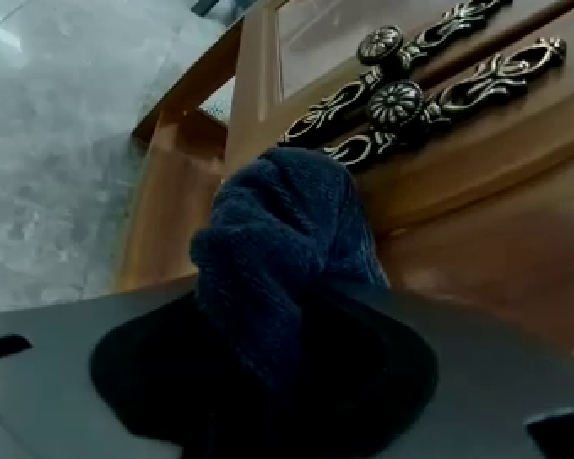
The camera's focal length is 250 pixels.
Looking from the camera, how much further away is the surface at (210, 4) than the surface at (385, 309)? In centimetres, please.
63.8

Find a dark blue cloth and give the pixel.
(284, 223)

What is the true 3D distance from the surface at (336, 269) to the surface at (426, 191)? In centimetres, please.
4.5

What's the distance from my viewpoint to the ornate handles at (414, 90)? In centimetres, please.
7.6

